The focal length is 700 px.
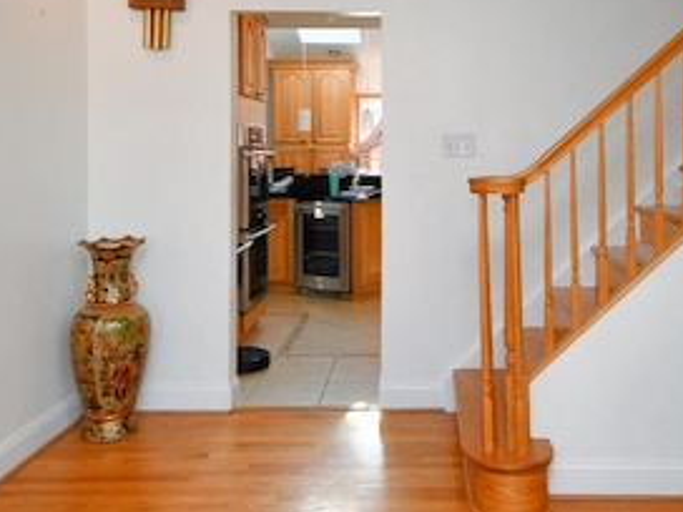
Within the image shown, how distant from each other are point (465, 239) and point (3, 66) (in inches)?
86.5

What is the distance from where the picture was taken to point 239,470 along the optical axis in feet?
10.2

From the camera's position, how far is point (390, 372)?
3.72m

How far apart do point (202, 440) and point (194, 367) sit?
0.46 m

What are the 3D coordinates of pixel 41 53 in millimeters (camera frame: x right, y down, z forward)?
(-1312, -918, 3215)

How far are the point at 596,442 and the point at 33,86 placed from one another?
2.78 m

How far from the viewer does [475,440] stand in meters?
2.78

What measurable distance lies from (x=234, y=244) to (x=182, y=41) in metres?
1.08

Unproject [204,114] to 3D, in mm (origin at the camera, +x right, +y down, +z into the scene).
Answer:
(-677, -742, 3632)

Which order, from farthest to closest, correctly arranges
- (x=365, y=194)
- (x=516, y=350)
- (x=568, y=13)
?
(x=365, y=194)
(x=568, y=13)
(x=516, y=350)

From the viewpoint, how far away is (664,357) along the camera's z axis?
2634 millimetres

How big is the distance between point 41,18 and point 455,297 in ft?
7.66

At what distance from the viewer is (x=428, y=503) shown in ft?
9.03

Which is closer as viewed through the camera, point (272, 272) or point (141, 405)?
point (141, 405)

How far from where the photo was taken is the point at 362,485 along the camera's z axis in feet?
9.56

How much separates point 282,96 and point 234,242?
449cm

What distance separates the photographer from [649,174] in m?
3.38

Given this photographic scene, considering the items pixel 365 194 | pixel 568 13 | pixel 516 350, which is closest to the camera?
pixel 516 350

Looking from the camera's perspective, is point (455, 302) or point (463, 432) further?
point (455, 302)

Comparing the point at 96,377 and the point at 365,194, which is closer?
the point at 96,377

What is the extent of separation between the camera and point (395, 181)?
3560mm

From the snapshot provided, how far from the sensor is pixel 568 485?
2.74 m

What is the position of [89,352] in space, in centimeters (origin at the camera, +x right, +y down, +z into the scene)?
(-109, 40, 339)
